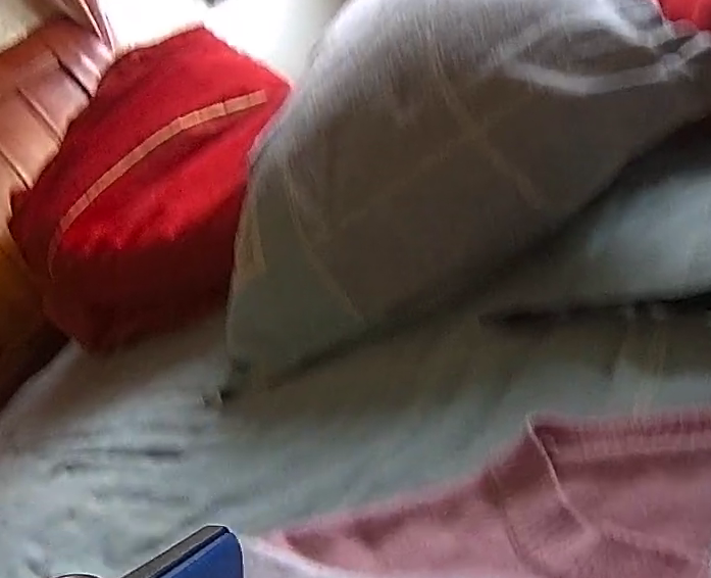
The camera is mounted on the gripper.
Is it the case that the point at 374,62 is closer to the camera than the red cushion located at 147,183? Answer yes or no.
yes
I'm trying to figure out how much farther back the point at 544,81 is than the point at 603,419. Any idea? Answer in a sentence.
The point at 544,81 is farther from the camera than the point at 603,419 by 4.9 in.
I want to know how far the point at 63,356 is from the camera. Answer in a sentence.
The point at 63,356 has a depth from the camera of 48.5 in.
